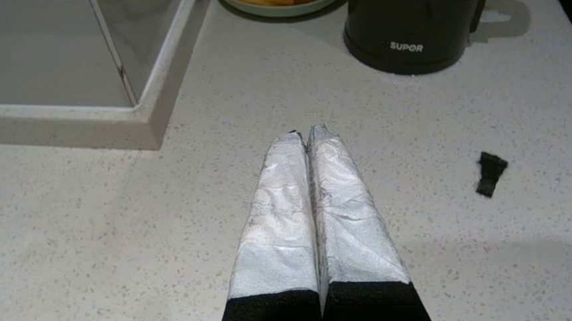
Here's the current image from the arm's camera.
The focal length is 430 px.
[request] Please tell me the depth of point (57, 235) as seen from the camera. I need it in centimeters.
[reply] Its depth is about 35.4 cm.
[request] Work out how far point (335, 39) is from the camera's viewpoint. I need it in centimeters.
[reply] Around 52.1 cm.
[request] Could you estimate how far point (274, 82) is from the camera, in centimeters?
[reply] Its depth is about 47.4 cm.
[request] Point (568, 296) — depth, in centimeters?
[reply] The camera is 31.9 cm from point (568, 296).
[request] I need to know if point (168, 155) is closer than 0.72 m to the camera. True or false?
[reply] True.
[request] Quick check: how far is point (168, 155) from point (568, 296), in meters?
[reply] Best guess: 0.345 m.
